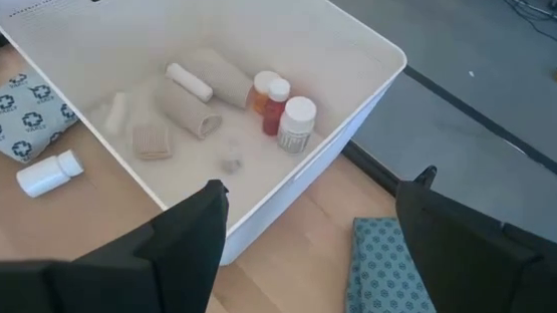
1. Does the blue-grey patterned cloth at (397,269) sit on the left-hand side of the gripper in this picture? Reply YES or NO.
NO
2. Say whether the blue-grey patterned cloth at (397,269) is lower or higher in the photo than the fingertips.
Lower
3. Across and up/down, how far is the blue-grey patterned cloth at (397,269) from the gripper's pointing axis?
143 millimetres to the right, 237 millimetres down
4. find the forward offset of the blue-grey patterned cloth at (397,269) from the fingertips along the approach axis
Approximately 240 millimetres
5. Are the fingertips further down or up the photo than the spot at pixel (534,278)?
Up
